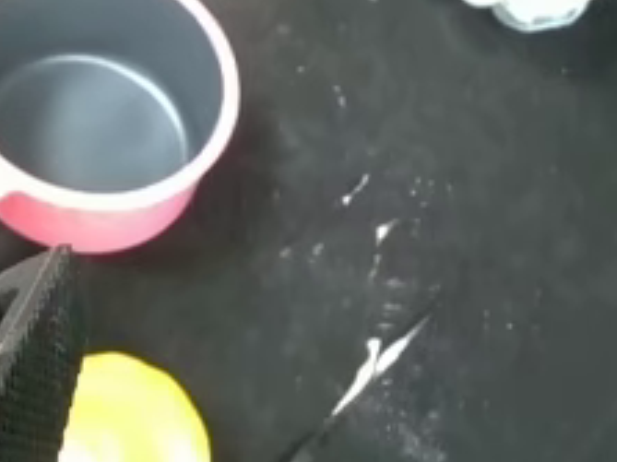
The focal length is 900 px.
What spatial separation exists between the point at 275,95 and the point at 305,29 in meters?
0.036

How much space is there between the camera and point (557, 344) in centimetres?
35.8

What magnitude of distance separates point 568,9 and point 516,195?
80mm

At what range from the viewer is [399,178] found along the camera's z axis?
14.33 inches

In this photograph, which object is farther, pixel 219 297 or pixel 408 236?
pixel 408 236

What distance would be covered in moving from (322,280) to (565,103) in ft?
0.496

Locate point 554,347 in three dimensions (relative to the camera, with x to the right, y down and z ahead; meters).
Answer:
(0.100, 0.047, 0.356)

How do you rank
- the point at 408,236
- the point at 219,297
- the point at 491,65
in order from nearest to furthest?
the point at 219,297 → the point at 408,236 → the point at 491,65

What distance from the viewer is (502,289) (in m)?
0.359

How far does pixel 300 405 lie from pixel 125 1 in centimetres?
15.2

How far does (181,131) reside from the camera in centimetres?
33.8

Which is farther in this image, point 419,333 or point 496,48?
point 496,48

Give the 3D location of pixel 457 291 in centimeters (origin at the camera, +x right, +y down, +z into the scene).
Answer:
(6.0, 2.4, 35.2)

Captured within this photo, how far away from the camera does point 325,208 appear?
0.349 metres

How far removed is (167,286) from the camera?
12.55 inches

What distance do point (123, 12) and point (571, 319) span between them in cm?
21.1

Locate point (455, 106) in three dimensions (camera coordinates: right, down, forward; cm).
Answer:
(6.3, -5.3, 38.5)

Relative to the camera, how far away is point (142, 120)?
338mm

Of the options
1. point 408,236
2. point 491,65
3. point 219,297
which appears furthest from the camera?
point 491,65

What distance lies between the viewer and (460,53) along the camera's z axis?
39.7cm

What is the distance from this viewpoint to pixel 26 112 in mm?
327

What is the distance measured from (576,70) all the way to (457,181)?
93 mm

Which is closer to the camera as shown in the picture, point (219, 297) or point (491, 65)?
point (219, 297)
